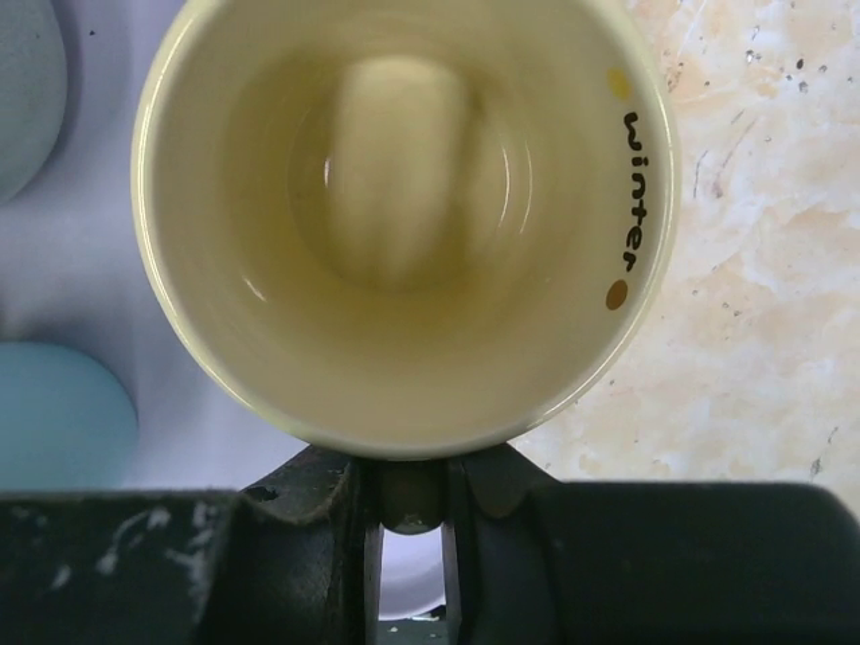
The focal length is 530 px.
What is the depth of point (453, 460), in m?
0.09
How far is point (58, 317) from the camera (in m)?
0.18
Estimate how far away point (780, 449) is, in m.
0.20
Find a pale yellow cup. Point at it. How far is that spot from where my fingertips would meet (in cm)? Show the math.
Where the fingertips would meet: at (416, 398), depth ~ 14.9 cm
Pale yellow cup: at (402, 202), depth ~ 14.4 cm
Ahead = object depth - fingertip depth = 14.4 - 14.9 = -0.5 cm
Right of the fingertips ~ -0.4 cm
Down from the fingertips ~ -5.4 cm
Distance = sqrt(ahead**2 + right**2 + down**2) = sqrt((-0.5)**2 + (-0.4)**2 + (-5.4)**2) = 5.4 cm
